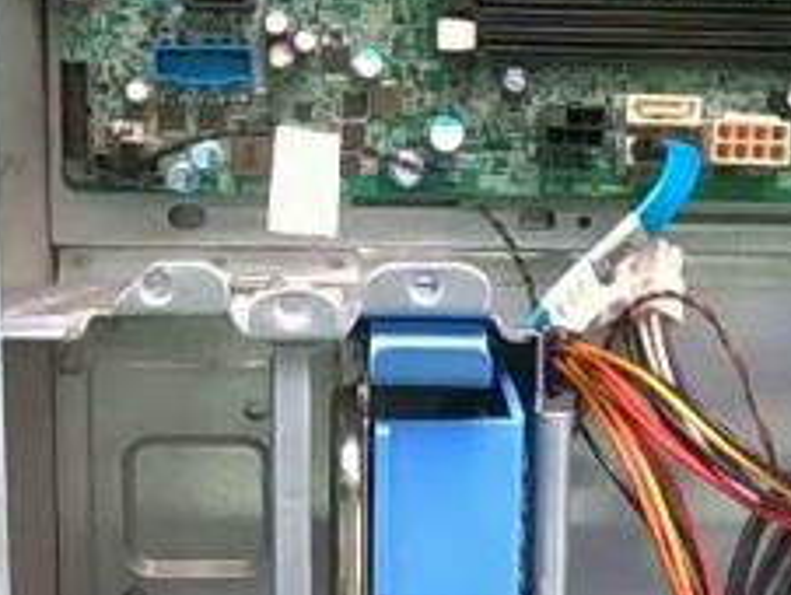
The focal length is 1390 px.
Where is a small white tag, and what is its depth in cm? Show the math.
Pixel: (302, 169)
Endpoints: (304, 127), (304, 236)
Span in the image = 236 - 127 = 109 px
True span: about 2.2 cm
Distance from the camera = focal length * true span / span in the image = 1390 * 2.2 / 109 = 28.1 cm
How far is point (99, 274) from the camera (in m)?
0.333
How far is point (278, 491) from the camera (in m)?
0.201
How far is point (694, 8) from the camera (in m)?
0.328
